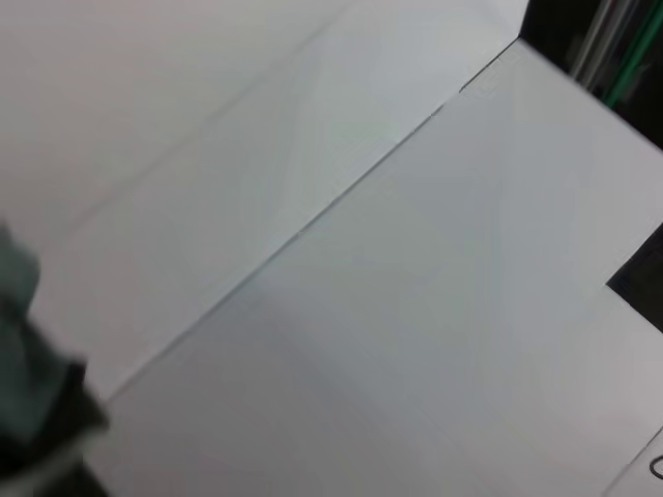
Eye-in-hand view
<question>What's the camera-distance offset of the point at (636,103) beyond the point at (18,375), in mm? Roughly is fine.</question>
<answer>Approximately 1767 millimetres</answer>
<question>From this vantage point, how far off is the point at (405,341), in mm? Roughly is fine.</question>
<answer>Approximately 911 millimetres</answer>
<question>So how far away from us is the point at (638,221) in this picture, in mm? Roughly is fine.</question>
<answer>Approximately 1008 millimetres</answer>
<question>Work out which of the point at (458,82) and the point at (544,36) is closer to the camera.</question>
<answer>The point at (458,82)</answer>
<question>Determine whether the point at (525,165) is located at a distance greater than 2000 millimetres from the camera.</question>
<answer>No</answer>
